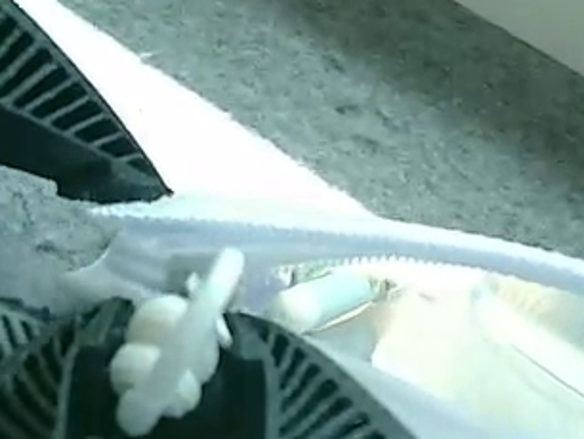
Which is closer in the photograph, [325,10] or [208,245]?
[208,245]

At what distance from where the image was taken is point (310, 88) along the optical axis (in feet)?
1.319

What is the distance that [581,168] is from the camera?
42.4cm

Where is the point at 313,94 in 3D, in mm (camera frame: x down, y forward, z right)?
(-58, 401, 10)

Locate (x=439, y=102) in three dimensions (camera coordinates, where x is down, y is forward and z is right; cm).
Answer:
(-5.8, 42.5, 7.2)

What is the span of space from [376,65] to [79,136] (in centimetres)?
32.0

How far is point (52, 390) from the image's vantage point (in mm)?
104

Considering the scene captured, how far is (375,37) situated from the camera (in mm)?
445

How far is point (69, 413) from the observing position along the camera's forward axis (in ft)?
0.343

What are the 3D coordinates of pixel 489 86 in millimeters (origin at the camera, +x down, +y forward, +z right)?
(-68, 446, 101)

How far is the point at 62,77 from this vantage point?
4.82 inches

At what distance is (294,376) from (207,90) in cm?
28.0

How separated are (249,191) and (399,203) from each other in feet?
0.220

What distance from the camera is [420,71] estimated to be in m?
0.437

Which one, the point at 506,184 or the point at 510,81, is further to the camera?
the point at 510,81

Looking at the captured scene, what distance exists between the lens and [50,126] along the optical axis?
11.8 cm

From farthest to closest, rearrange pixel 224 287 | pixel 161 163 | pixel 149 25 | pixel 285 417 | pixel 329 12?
1. pixel 329 12
2. pixel 149 25
3. pixel 161 163
4. pixel 224 287
5. pixel 285 417

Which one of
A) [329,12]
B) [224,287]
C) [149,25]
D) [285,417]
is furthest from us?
[329,12]

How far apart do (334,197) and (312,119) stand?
0.046 m

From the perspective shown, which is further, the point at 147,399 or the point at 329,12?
the point at 329,12

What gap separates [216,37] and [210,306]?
302 millimetres

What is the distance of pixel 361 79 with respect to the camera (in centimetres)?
41.8
